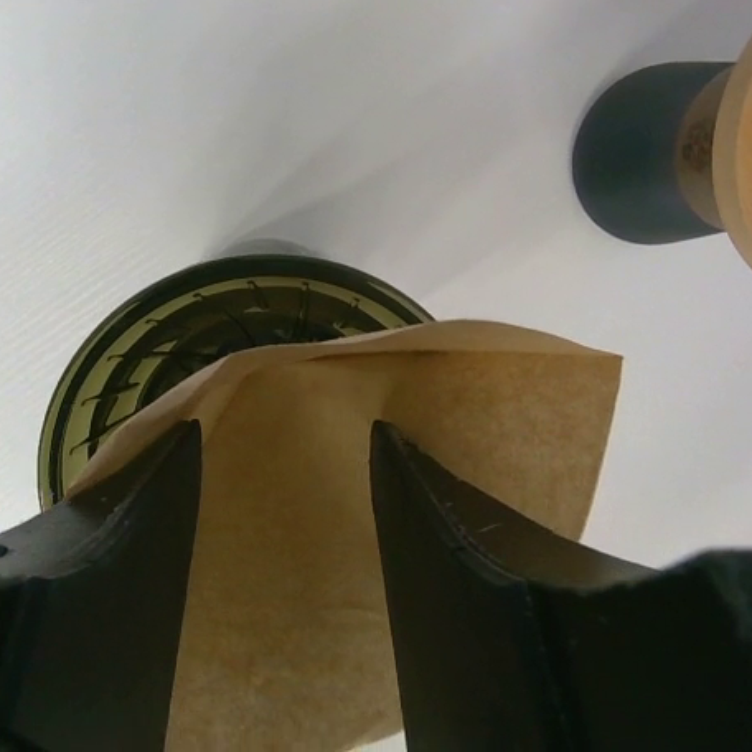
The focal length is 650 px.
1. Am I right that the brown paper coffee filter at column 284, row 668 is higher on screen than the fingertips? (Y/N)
N
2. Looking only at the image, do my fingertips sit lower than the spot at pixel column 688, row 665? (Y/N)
N
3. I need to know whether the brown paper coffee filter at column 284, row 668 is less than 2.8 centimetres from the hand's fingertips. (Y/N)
N
